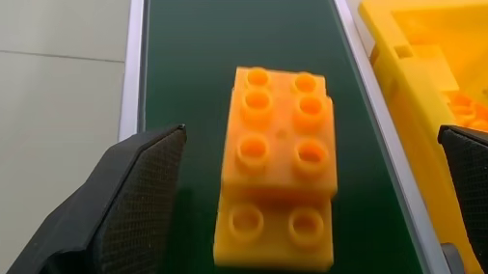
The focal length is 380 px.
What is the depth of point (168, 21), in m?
0.15
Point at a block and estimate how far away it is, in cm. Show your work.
Pixel: (279, 163)
Endpoints: (272, 268), (283, 71)
Size in pixels = sqrt((283 - 272)^2 + (268 - 71)^2) = 197 px
Actual size: about 5.6 cm
Depth = focal length * actual size / size in pixels = 380 * 5.6 / 197 = 10.8 cm
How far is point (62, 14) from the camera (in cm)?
23.6
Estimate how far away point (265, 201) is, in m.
0.10
